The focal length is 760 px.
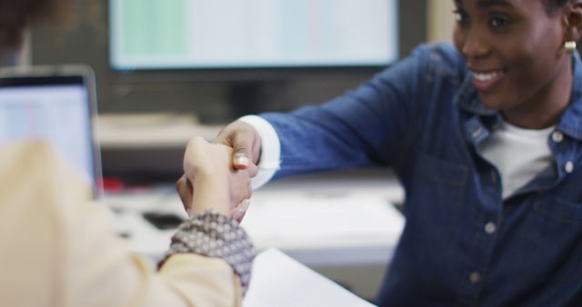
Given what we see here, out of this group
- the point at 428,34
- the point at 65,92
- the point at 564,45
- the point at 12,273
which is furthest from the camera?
the point at 428,34

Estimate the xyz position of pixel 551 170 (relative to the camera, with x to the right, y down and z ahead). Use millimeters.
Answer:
(337, 22, 987)

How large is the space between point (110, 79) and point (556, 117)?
964 millimetres

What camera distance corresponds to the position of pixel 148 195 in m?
1.62

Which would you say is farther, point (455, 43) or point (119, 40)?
point (119, 40)

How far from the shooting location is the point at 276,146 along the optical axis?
0.96m

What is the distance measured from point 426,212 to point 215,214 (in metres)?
0.51

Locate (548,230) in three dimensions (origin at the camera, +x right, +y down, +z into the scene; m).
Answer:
(0.33, 0.10, 0.97)

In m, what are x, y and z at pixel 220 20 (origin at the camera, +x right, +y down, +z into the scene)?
(-0.15, -0.28, 1.61)

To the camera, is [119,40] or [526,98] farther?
[119,40]

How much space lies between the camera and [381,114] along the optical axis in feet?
3.54

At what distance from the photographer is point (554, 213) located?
38.1 inches

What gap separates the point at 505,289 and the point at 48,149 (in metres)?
0.67

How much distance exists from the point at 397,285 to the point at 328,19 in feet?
2.35

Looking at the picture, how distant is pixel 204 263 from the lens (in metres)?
0.59

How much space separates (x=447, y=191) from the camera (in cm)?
105

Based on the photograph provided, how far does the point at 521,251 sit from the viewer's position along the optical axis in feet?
3.22

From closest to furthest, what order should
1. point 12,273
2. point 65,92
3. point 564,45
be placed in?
point 12,273 < point 564,45 < point 65,92

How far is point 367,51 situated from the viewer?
1659 millimetres

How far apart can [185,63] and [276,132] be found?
71cm

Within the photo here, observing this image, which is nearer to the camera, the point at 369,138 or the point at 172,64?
the point at 369,138

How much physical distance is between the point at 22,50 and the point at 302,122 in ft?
1.73

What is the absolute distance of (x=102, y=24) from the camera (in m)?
1.66
